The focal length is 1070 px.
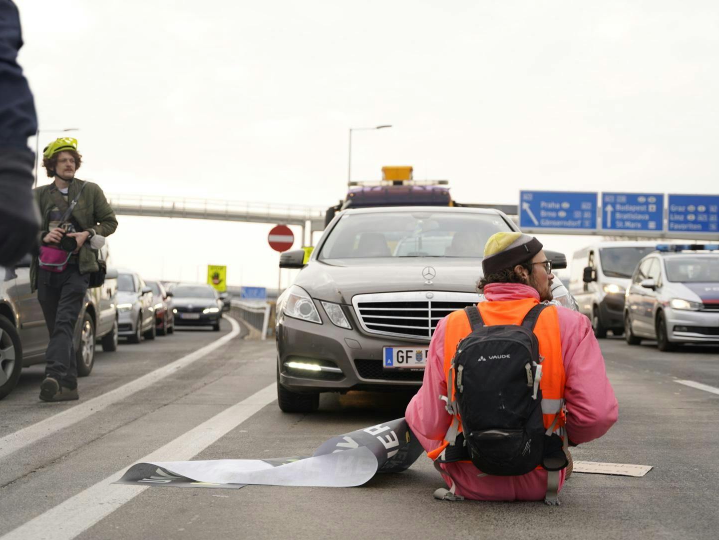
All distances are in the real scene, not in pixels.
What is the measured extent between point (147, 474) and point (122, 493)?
1.18ft

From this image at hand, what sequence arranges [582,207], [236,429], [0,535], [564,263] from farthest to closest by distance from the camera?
[582,207]
[564,263]
[236,429]
[0,535]

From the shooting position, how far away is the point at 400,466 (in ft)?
17.0

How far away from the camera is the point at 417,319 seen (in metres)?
7.14

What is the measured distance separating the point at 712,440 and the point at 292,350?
2731 millimetres

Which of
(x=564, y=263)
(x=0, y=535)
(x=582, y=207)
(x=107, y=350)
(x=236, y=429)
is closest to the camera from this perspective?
(x=0, y=535)

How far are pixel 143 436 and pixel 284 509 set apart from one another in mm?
2356

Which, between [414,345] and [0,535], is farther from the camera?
[414,345]

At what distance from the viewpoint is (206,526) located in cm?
401

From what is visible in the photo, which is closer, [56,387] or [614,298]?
[56,387]

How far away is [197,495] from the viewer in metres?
4.60

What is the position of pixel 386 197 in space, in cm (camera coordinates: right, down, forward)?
(55, -148, 2180)

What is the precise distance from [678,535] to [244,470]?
6.58 ft

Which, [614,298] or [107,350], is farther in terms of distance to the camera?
[614,298]

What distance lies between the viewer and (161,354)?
614 inches

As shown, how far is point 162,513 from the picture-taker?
4.23 meters

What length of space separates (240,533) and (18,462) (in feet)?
6.91

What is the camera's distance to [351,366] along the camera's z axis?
7063mm

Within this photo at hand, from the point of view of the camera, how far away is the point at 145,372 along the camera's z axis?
11726mm

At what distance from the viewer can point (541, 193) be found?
155ft

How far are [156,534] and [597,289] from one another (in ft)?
67.8

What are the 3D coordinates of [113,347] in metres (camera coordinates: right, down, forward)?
(-3.77, 1.18, 16.42)

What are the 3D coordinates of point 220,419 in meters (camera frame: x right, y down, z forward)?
(-0.94, 1.01, 7.27)
